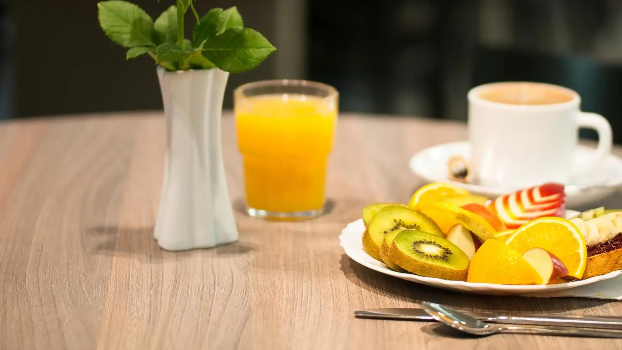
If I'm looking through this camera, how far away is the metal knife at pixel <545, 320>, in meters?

approximately 0.845 m

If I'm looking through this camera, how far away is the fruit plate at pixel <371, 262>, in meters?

approximately 0.908 m

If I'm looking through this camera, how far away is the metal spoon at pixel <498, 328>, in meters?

approximately 0.837 m

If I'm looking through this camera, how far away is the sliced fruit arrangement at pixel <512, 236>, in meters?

approximately 0.911 m

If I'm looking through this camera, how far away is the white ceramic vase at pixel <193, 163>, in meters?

approximately 0.968 m

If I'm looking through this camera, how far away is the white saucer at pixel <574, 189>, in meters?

approximately 1.050 m

